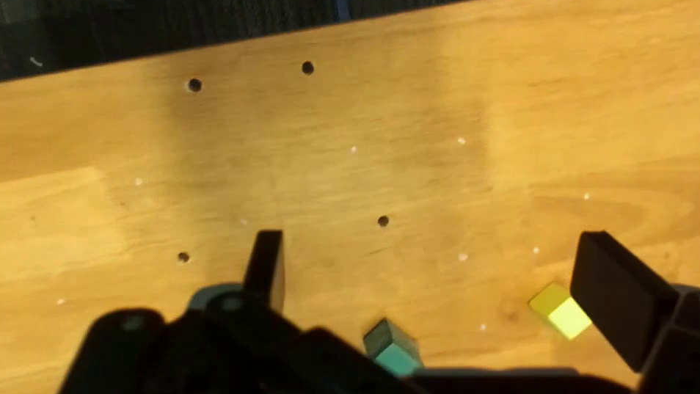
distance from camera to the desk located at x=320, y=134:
41 cm.
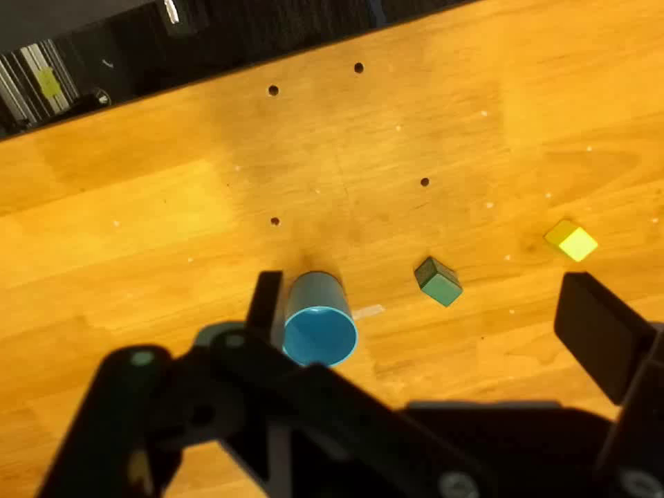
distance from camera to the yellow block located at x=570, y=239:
54 cm.
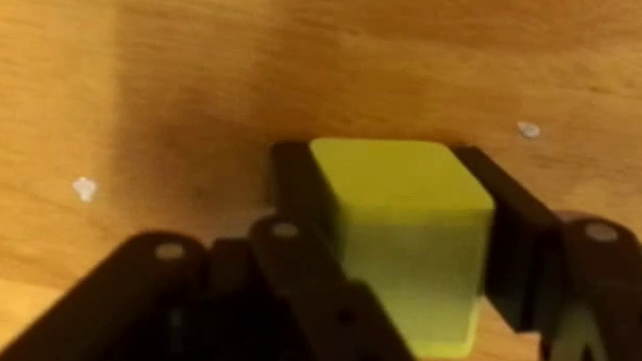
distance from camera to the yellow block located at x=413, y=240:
14 cm.
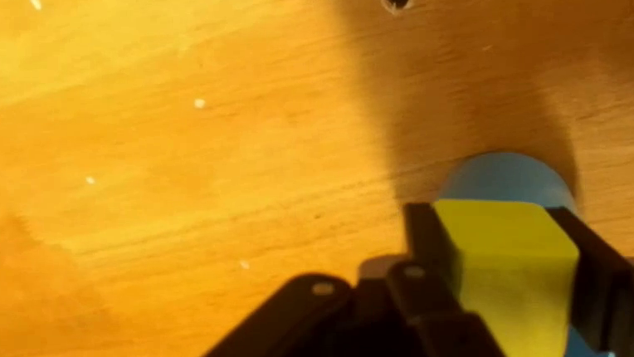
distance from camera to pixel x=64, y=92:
32 cm.
